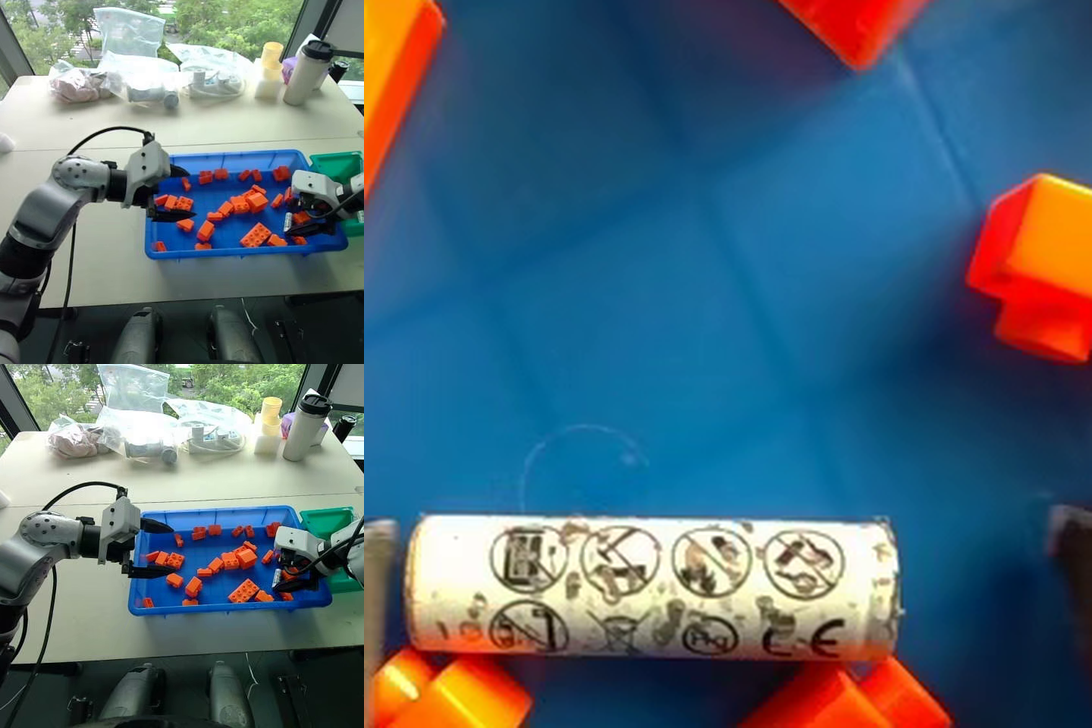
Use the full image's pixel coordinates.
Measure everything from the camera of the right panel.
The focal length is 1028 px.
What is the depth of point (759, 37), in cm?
10.4
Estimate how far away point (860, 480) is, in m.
0.107
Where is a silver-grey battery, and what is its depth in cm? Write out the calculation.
Position in the image: (650, 592)
Opposite edges: (404, 583), (898, 592)
Span in pixels = sqrt((898 - 404)^2 + (592 - 583)^2) = 494 px
Physical span ≈ 4.7 cm
Depth = focal length * physical span / span in pixels = 1028 * 4.7 / 494 = 9.8 cm
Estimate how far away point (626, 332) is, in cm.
10.8
